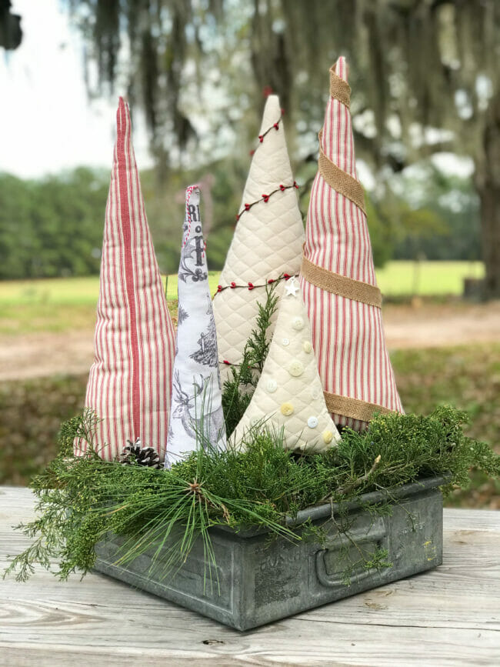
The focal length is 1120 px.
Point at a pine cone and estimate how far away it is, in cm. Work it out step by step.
Pixel: (140, 455)
Endpoints: (122, 451), (161, 462)
Size in the image = sqrt((161 - 122)^2 + (462 - 451)^2) = 41 px
Physical size: about 4.5 cm
Depth = focal length * physical size / size in the image = 1120 * 4.5 / 41 = 122.9 cm
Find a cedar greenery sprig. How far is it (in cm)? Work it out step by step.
Pixel: (248, 362)
Endpoints: (227, 435), (276, 281)
Size in the image = sqrt((276 - 227)^2 + (435 - 281)^2) = 162 px
Physical size: about 20.1 cm
Depth = focal length * physical size / size in the image = 1120 * 20.1 / 162 = 139.0 cm
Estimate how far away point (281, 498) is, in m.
1.149
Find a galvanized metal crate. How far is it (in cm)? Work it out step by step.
Pixel: (288, 564)
Endpoints: (98, 570), (439, 530)
Size in the image = sqrt((439 - 98)^2 + (570 - 530)^2) = 343 px
Physical size: about 36.8 cm
Depth = focal length * physical size / size in the image = 1120 * 36.8 / 343 = 120.2 cm
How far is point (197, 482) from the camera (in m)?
1.159
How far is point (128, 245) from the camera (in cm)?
129.3
